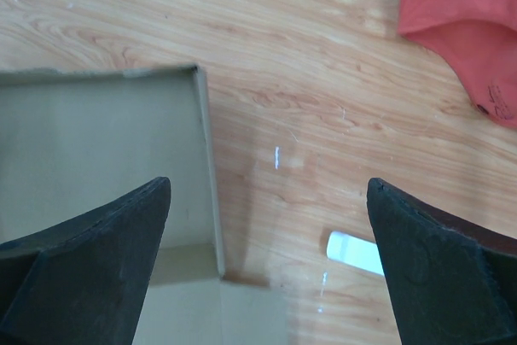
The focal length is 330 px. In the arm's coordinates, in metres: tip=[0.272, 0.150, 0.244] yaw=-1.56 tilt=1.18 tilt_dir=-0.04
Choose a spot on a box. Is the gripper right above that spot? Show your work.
Box: pixel (86, 137)
Going straight down, the gripper lands at: (238, 223)
Offset right in the picture ≈ -0.169 m
Offset up in the picture ≈ 0.089 m
Picture right, in the arm's axes = (cos(yaw), sin(yaw)) = (cos(-1.56), sin(-1.56)) = (0.011, -1.000)
Picture up, in the arm's axes = (-sin(yaw), cos(yaw)) = (1.000, 0.011)
Move = offset right × picture right + offset up × picture up = -0.169 × (0.011, -1.000) + 0.089 × (1.000, 0.011) = (0.087, 0.170) m
Target = tip + move = (0.272, 0.150) + (0.087, 0.170) = (0.359, 0.320) m
Length of the move = √(0.087² + 0.170²) = 0.191 m
Lined up (within 0.02 m)? 0.191 ≥ 0.02, so no
